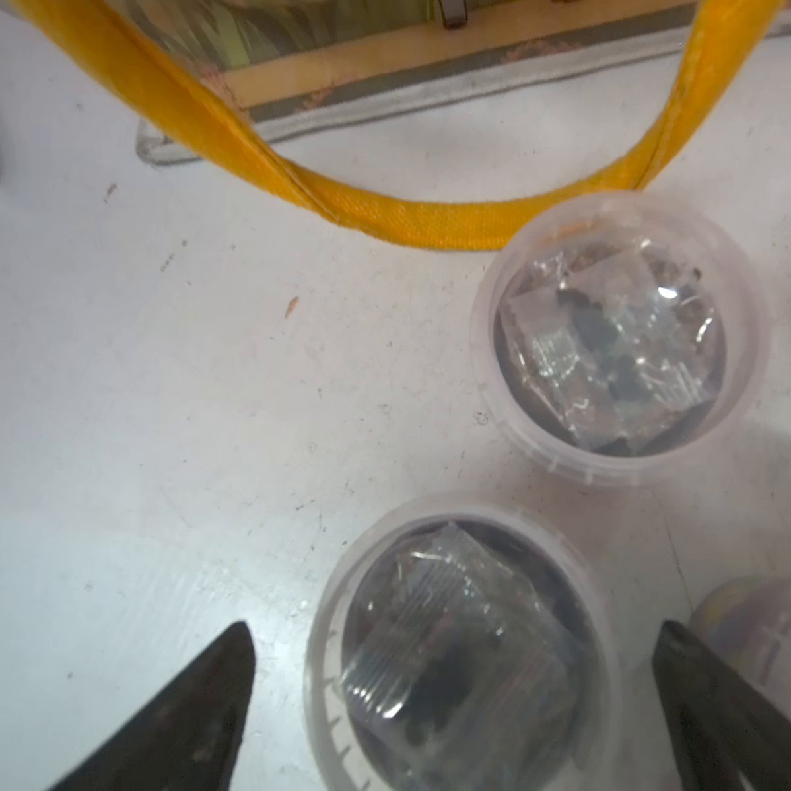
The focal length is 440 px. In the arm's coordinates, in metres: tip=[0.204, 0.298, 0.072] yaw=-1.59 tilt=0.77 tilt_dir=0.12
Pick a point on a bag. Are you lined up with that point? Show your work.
Bag: at (415, 228)
Spot straight below the gripper: (479, 608)
Offset right in the image: about -0.026 m
Offset up in the image: about 0.139 m
Image right, in the arm's axes = (cos(yaw), sin(yaw)) = (cos(-1.59), sin(-1.59)) = (-0.019, -1.000)
Image up, in the arm's axes = (-sin(yaw), cos(yaw)) = (1.000, -0.019)
Move = offset right * image right + offset up * image up = -0.026 * (-0.019, -1.000) + 0.139 * (1.000, -0.019) = (0.139, 0.023) m
New position = tip + move = (0.204, 0.298) + (0.139, 0.023) = (0.343, 0.321) m
Distance to move = sqrt(0.139^2 + 0.023^2) = 0.141 m
Lined up (within 0.02 m)? 0.141 >= 0.02, so no
